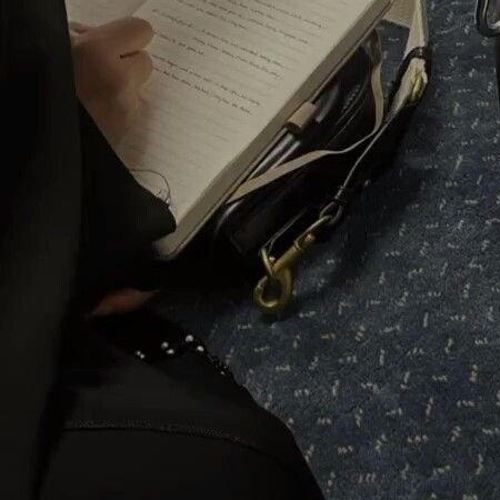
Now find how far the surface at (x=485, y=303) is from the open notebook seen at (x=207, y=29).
0.250 meters
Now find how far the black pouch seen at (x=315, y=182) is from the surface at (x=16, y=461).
0.333 meters
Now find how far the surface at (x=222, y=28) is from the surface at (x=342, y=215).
0.142 meters
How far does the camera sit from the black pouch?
1.078 meters
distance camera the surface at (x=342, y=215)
1.094 meters
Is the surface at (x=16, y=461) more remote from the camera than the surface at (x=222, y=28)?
no
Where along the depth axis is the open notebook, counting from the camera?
1.107 meters
